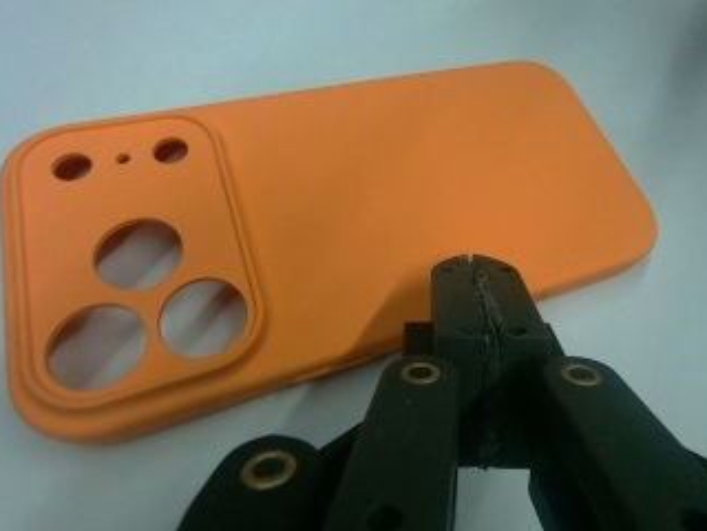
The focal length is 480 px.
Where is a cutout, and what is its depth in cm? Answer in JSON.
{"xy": [98, 344], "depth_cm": 10.3}
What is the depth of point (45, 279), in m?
0.096
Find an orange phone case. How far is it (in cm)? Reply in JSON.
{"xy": [319, 189], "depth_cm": 10.9}
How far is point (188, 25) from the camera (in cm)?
15.3
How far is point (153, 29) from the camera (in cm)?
14.9
